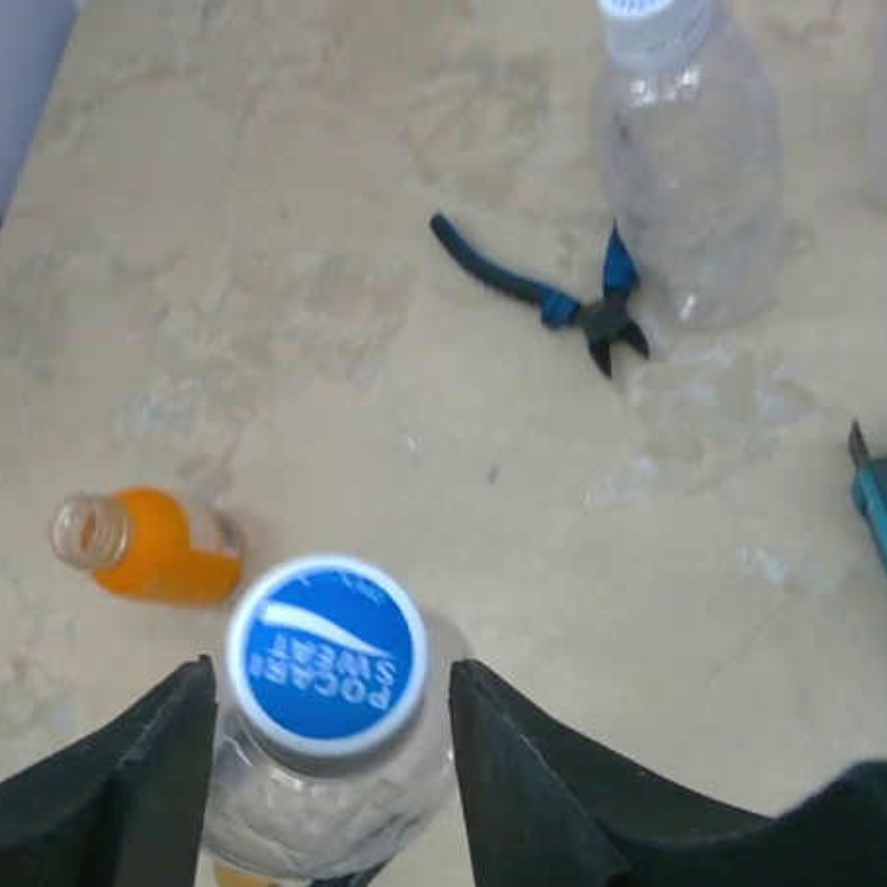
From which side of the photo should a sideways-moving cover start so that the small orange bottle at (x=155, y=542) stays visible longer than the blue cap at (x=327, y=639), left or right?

right

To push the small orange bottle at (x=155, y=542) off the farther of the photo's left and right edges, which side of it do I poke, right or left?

left

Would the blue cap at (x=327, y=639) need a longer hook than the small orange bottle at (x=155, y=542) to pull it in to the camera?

no

